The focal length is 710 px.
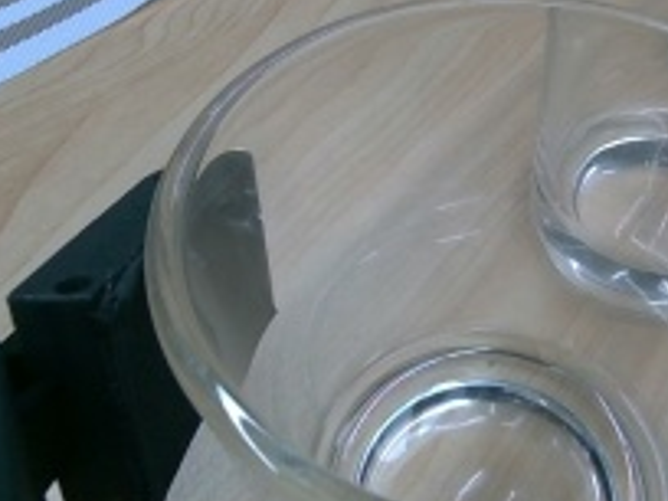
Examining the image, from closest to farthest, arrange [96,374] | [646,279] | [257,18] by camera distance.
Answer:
[96,374] → [646,279] → [257,18]

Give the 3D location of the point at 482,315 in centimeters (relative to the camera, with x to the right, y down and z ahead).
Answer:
(3.2, 1.4, 14.8)

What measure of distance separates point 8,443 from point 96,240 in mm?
27

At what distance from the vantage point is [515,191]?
137 millimetres

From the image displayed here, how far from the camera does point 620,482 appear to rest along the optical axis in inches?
4.81

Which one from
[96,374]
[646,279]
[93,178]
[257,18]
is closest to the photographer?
[96,374]

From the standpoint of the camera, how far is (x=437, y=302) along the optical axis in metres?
0.147

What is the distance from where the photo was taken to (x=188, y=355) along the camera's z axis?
72mm

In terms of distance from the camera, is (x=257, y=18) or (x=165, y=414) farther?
(x=257, y=18)

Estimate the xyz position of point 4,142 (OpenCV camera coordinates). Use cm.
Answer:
(-8.8, -3.0, 21.5)

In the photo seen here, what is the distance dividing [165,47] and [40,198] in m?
0.070

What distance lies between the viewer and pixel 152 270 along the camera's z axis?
8.0 centimetres

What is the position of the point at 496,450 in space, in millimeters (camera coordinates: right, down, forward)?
(31, 38, 133)

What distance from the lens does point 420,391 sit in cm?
14.5

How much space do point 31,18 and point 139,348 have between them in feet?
0.701

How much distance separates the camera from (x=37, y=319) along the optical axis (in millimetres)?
77

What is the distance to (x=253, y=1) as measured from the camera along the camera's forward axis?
10.17 inches

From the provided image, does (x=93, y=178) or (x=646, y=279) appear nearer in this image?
(x=646, y=279)

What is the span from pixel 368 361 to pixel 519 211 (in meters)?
0.043

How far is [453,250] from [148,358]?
2.99 inches

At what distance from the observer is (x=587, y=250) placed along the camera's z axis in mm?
137

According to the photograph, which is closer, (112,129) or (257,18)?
(112,129)

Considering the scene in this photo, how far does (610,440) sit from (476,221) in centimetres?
5.0
